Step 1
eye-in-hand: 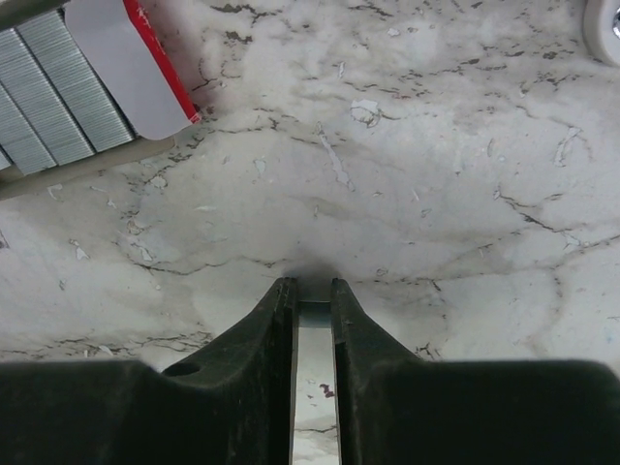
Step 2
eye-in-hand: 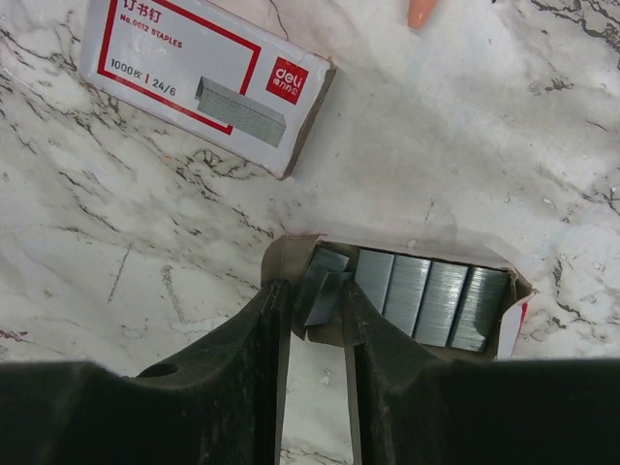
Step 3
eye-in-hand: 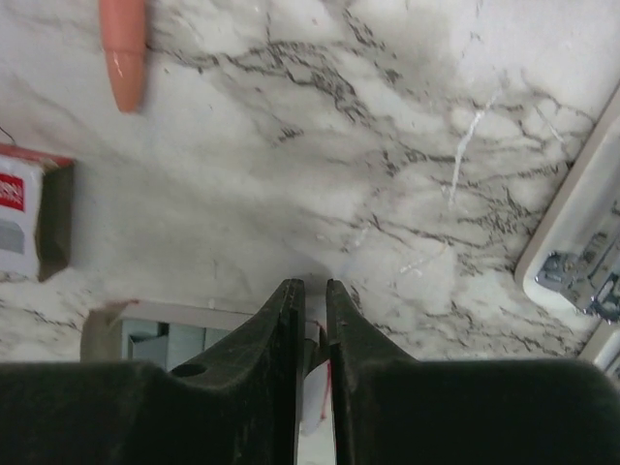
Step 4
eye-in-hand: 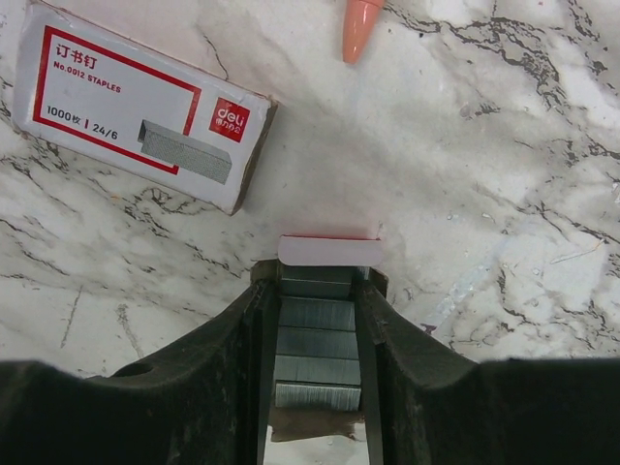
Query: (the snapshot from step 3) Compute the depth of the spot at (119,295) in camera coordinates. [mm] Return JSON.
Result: {"answer_mm": 152}
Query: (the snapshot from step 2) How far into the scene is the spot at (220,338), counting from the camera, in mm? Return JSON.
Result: {"answer_mm": 92}
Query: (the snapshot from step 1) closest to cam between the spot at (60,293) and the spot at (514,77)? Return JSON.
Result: {"answer": "spot at (514,77)"}
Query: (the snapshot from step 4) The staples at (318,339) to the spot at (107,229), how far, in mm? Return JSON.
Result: {"answer_mm": 86}
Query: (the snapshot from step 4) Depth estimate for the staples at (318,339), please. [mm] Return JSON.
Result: {"answer_mm": 152}
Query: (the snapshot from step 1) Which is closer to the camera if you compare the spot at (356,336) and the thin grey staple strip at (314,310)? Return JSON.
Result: {"answer": "spot at (356,336)"}
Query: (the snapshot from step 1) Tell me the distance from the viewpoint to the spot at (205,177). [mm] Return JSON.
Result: {"answer_mm": 132}
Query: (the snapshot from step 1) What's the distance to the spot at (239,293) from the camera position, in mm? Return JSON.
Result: {"answer_mm": 156}
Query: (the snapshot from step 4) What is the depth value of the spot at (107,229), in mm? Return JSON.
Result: {"answer_mm": 154}
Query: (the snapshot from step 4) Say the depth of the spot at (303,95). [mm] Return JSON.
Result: {"answer_mm": 134}
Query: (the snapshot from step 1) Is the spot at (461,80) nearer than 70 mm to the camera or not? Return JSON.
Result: {"answer": false}
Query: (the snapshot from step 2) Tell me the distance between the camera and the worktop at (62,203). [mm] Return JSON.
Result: {"answer_mm": 164}
